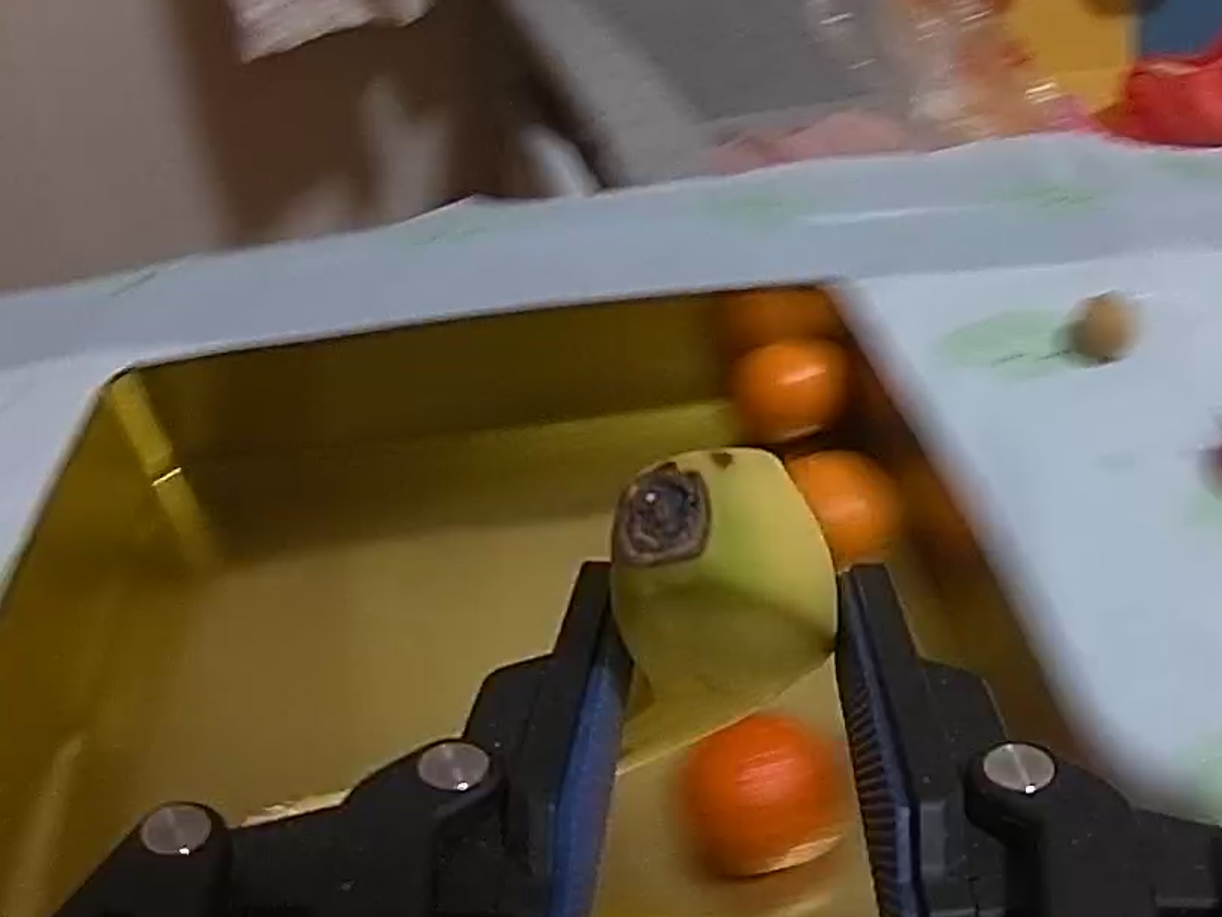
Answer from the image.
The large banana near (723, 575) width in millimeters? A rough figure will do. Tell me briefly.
About 25mm.
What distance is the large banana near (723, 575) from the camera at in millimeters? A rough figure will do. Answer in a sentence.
It's roughly 96mm from the lens.
